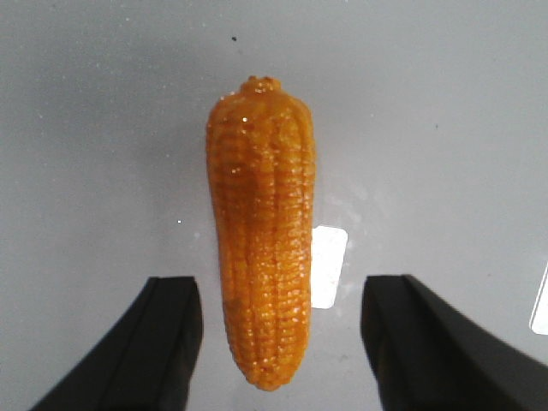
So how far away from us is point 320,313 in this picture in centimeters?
21.3cm or so.
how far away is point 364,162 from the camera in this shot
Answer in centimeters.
19.9cm, roughly.
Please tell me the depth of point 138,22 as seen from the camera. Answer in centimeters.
18.0cm, roughly.
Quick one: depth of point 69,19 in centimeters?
It's roughly 17.7cm from the lens.
